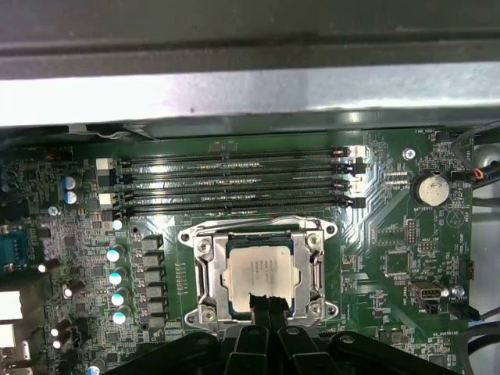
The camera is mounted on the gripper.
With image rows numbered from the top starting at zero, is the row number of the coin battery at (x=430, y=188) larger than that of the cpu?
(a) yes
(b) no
(b)
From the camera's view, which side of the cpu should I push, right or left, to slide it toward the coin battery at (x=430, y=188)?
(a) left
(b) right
(a)
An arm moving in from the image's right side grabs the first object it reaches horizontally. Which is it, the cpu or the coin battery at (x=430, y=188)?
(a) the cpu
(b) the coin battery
(b)
